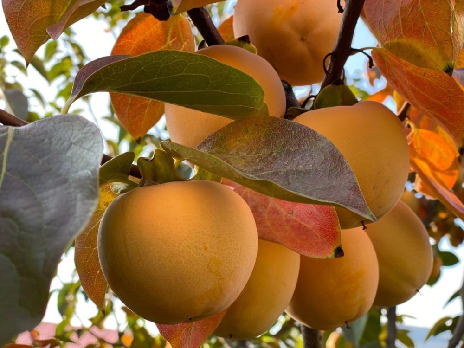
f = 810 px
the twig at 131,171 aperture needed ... 5 mm
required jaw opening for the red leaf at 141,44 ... 55 mm
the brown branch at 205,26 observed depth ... 519 mm
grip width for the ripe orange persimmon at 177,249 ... 71 mm
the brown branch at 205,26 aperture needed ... 11 mm
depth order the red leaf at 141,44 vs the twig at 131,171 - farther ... the red leaf
